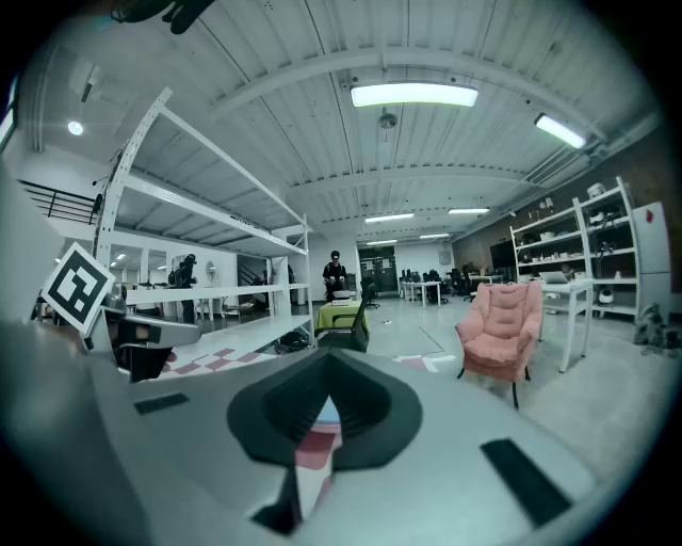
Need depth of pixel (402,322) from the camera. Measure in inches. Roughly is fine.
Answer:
126 inches
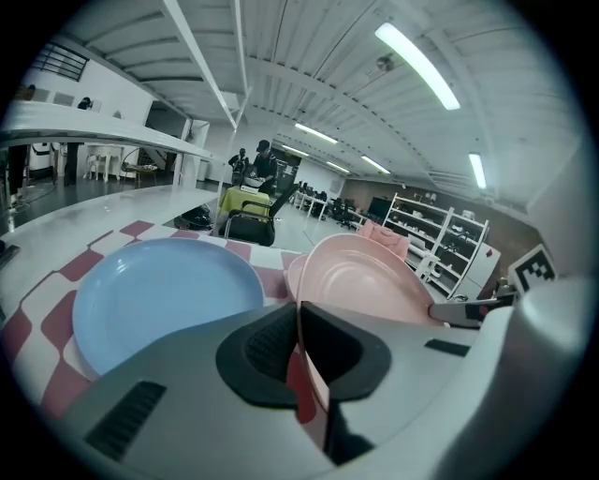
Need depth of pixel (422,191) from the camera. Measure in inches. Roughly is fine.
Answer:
144 inches
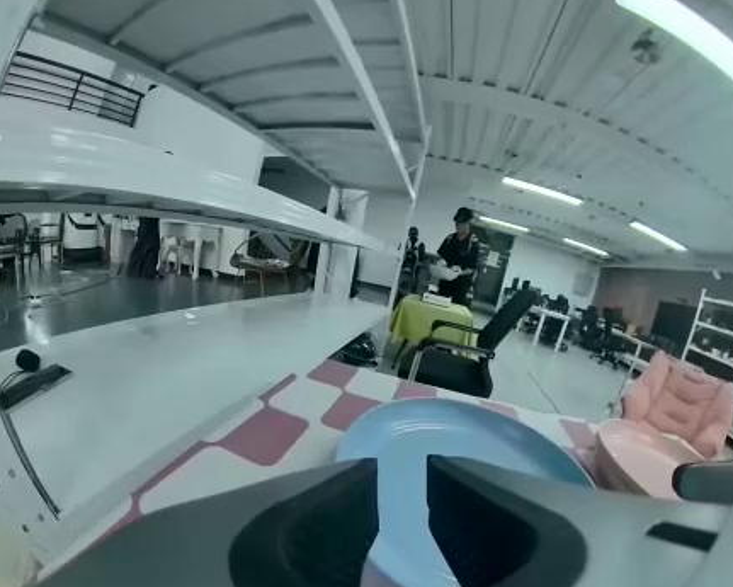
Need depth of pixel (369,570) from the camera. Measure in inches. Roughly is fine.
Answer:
4 inches
